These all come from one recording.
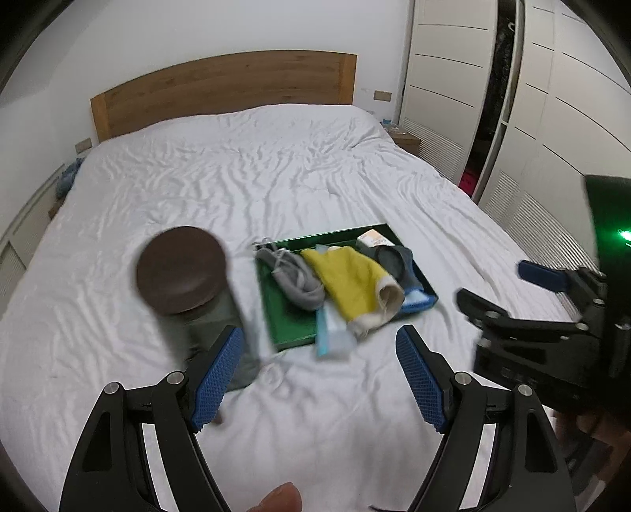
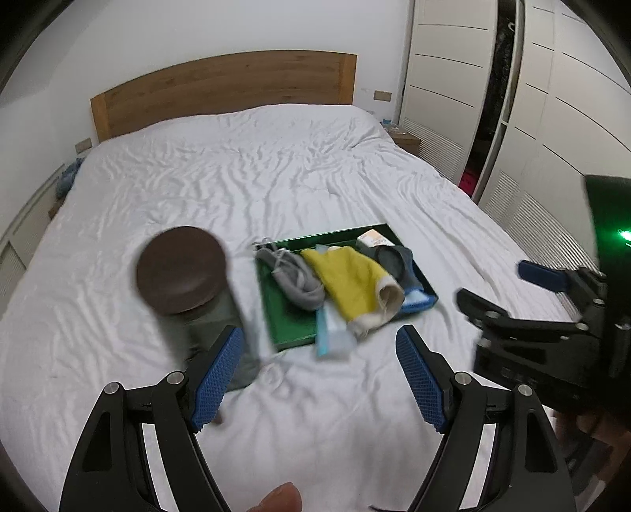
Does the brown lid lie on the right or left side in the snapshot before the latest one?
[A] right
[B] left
B
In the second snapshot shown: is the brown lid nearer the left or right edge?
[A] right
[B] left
B
